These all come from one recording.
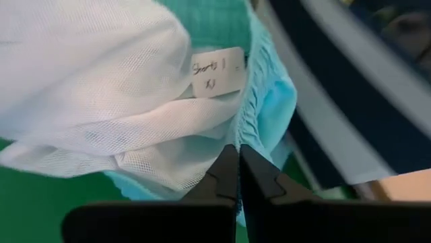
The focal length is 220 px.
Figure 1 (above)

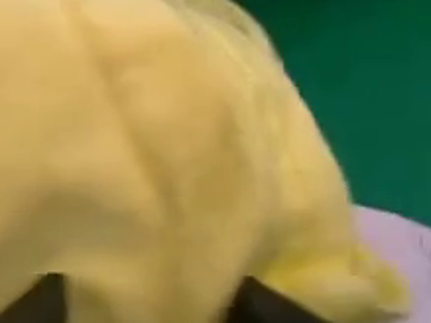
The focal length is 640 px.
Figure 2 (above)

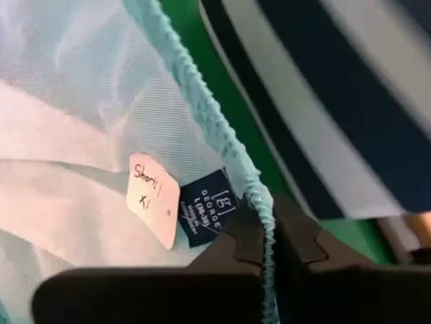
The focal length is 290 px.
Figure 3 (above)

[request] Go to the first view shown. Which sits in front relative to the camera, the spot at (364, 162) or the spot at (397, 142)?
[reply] the spot at (397, 142)
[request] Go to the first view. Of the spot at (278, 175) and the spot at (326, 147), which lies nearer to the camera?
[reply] the spot at (278, 175)
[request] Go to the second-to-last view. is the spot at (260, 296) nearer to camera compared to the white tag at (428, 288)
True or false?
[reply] true
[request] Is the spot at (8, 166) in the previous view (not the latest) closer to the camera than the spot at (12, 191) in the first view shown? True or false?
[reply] true
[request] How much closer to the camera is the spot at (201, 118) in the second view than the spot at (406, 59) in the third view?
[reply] 0.032 metres
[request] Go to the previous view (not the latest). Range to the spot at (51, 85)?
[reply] 0.100 metres
